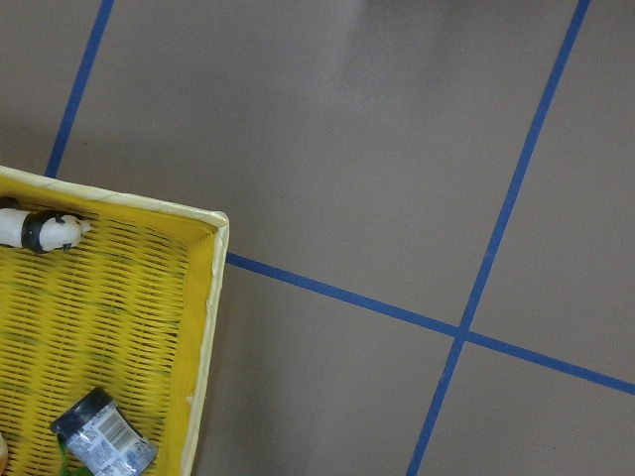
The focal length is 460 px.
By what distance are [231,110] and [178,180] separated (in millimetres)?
80

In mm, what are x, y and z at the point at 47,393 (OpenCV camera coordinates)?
(-245, 142, 412)

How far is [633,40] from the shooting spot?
0.430m

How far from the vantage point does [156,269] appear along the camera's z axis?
1.342 ft

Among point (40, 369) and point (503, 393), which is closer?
point (40, 369)

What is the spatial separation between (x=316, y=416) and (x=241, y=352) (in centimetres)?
9.3

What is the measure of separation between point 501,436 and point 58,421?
399 mm

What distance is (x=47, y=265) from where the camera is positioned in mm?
408

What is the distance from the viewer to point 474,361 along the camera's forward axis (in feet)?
1.443

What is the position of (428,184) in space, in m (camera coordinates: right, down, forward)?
(0.103, -0.048, 0.428)

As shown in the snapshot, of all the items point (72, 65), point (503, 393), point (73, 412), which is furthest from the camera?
point (503, 393)

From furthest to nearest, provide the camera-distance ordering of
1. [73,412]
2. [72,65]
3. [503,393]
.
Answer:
[503,393], [72,65], [73,412]

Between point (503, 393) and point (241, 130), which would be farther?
point (503, 393)

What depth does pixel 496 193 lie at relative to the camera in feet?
1.419

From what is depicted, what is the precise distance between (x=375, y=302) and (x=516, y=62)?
0.260m

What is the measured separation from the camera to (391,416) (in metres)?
0.438

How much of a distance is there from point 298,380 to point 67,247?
232 mm

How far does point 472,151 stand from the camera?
429 millimetres

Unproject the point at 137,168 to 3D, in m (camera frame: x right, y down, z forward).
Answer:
(-0.163, -0.062, 0.413)

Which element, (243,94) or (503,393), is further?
(503,393)

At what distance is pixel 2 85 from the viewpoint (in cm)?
40.2

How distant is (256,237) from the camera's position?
42.1 centimetres

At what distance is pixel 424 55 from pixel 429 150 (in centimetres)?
8.7
